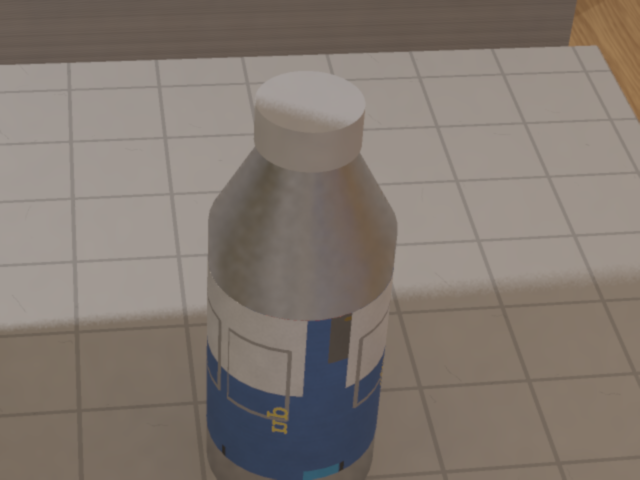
The spot at (237, 407) lies at a distance from the bottle at (298, 291) of about 5 centimeters.
The scene depth at the bottle at (298, 291) is 41 centimeters.
Checking the spot at (362, 206) against the spot at (6, 438), the one with less depth is the spot at (362, 206).
A straight line from the spot at (6, 438) to the spot at (362, 206) would be 16 centimeters long.
Going straight from the spot at (276, 239) to the spot at (367, 417) covers 8 centimeters.
